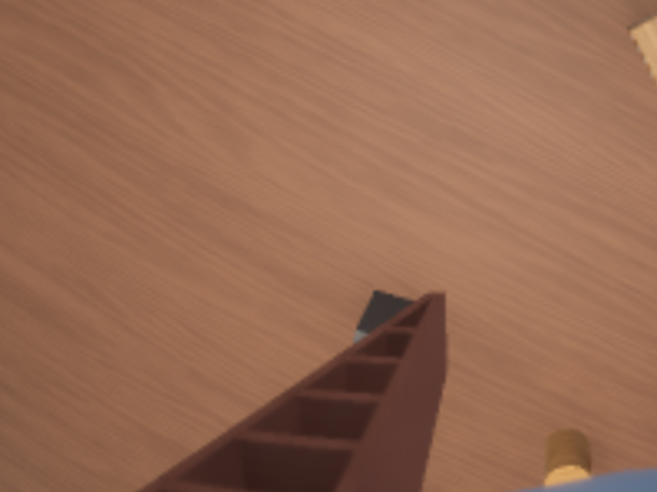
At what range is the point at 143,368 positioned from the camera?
20.59 inches

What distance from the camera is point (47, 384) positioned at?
556mm

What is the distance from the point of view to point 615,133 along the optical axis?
1.257 ft

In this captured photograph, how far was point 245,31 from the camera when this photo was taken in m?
0.417

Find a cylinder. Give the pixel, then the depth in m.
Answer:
[566, 457], 0.430 m

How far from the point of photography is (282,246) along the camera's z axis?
459 mm

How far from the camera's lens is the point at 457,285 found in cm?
43.9

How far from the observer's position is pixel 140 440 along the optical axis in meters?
0.550
